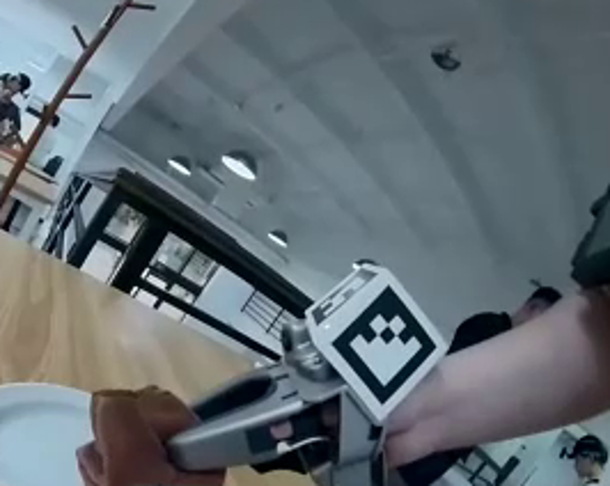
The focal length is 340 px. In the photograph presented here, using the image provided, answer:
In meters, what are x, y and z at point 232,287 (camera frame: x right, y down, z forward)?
(-1.621, 1.018, 7.963)

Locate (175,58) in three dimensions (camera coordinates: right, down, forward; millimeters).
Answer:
(-916, -1540, 2603)

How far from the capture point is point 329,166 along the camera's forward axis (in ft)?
19.143

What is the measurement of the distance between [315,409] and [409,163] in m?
5.057

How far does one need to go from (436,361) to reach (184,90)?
6009mm

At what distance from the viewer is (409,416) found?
0.754ft

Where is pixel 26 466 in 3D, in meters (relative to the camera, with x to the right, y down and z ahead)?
(-0.163, 0.141, 0.137)

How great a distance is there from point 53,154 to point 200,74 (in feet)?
8.051

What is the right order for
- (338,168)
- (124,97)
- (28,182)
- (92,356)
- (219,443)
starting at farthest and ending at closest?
(338,168) → (124,97) → (28,182) → (92,356) → (219,443)

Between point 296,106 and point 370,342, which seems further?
point 296,106

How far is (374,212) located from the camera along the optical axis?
251.13 inches

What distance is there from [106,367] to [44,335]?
88 millimetres

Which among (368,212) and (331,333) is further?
(368,212)

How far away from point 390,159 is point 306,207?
2399 millimetres

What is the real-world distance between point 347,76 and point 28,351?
171.75 inches

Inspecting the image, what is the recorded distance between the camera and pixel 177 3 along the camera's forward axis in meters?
3.366

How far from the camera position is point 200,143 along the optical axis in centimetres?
604.1

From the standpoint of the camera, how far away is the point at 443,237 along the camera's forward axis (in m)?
5.998

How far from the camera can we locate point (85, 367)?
1.020 ft

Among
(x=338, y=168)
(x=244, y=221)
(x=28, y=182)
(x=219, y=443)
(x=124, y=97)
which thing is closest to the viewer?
(x=219, y=443)

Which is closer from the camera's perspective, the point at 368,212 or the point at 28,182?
the point at 28,182

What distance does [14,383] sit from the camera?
0.604 feet

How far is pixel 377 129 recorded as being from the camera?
15.238 ft
